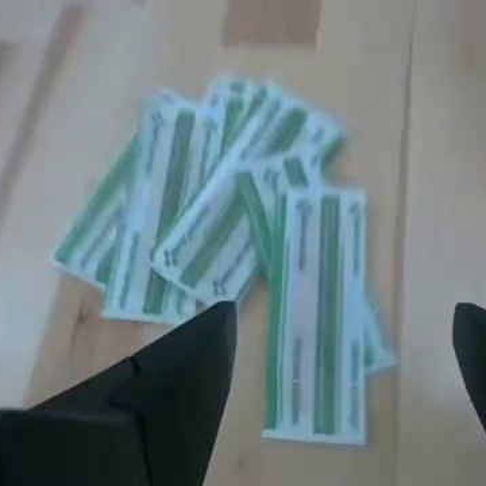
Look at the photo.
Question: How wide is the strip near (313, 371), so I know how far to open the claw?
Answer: 3.4 cm

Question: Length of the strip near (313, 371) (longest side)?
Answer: 9.4 cm

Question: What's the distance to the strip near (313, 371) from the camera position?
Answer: 15.4 cm

